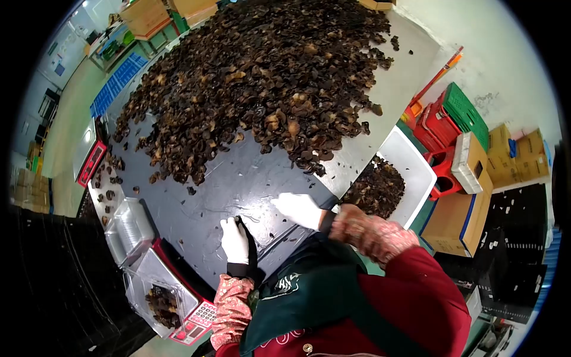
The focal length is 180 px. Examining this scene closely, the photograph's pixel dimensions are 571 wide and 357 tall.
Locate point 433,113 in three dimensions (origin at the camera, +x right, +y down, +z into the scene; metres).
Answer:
(1.272, -0.645, 1.121)

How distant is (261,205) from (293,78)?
0.42 meters

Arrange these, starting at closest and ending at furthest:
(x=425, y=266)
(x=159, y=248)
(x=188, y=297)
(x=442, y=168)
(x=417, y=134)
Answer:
(x=425, y=266), (x=188, y=297), (x=159, y=248), (x=442, y=168), (x=417, y=134)

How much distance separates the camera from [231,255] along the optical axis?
43.7cm

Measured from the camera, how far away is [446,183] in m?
1.88

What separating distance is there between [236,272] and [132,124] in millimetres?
780

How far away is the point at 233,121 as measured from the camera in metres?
0.53

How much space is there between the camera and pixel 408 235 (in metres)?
0.32

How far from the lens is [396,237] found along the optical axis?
319 mm

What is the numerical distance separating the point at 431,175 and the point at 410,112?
0.95 meters

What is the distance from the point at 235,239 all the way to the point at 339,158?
388mm

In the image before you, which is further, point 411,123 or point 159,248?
point 411,123

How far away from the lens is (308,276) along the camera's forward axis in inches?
11.13

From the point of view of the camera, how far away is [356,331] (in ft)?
0.52

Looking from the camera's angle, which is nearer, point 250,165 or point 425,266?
point 425,266

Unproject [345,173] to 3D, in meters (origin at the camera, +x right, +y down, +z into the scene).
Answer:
(0.179, -0.041, 0.550)

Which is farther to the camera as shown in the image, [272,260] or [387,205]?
[387,205]

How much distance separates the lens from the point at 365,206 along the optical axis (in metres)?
0.93

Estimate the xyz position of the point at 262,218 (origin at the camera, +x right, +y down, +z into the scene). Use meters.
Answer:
(-0.075, 0.090, 0.509)

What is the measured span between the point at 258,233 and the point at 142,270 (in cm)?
41.2

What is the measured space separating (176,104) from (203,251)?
475 mm

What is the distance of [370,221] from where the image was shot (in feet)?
1.30

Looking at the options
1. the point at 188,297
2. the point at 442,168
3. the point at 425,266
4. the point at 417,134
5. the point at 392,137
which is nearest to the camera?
the point at 425,266
